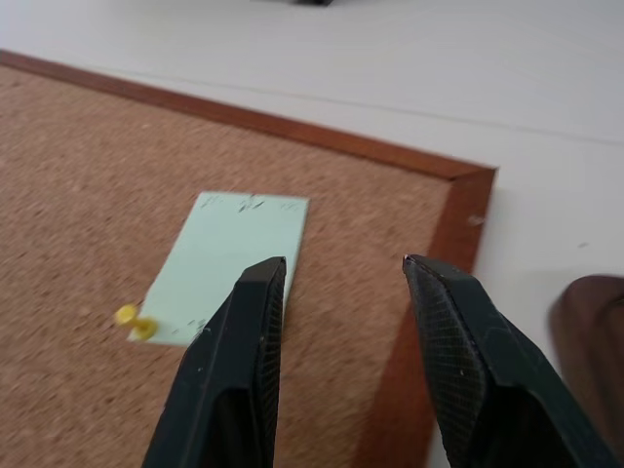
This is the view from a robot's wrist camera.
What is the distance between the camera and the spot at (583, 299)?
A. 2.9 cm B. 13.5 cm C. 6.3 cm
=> B. 13.5 cm
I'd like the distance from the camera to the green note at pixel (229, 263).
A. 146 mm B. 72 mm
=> A. 146 mm
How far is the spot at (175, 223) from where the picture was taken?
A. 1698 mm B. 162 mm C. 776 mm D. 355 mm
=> B. 162 mm
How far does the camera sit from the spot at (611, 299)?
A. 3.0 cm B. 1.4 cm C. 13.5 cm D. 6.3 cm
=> C. 13.5 cm
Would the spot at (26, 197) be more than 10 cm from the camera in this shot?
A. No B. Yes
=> B. Yes
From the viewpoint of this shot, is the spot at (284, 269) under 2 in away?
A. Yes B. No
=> B. No
